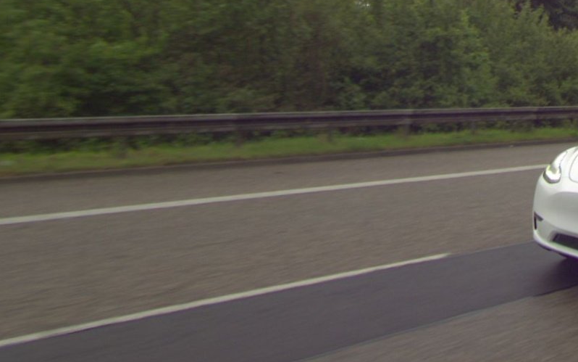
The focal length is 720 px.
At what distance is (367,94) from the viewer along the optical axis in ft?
64.9

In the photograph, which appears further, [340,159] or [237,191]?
[340,159]

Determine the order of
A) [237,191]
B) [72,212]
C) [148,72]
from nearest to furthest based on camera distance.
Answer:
[72,212], [237,191], [148,72]

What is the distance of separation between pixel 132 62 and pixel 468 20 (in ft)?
41.1

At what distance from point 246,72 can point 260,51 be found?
1.96 ft

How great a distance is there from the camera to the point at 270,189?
392 inches

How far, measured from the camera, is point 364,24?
21.0m

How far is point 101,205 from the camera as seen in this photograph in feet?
29.6

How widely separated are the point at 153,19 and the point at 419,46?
9.15 m

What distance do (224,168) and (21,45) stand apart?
5786mm

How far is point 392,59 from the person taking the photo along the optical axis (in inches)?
778

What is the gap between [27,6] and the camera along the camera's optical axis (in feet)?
60.7

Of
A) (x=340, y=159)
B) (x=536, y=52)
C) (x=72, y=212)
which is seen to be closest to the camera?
(x=72, y=212)

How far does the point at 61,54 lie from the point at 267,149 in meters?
4.89

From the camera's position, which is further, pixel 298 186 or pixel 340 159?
pixel 340 159

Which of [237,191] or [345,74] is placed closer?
[237,191]

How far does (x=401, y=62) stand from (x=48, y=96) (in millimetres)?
9092

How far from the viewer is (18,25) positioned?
51.5 ft

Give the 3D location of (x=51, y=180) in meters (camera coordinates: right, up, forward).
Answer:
(-3.35, 0.07, 11.37)

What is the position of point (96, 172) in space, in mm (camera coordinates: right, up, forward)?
(-2813, 170, 11658)

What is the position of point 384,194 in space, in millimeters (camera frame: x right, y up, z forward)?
(1227, -177, 9210)

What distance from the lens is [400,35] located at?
65.5 feet

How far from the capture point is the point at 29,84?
15021 mm
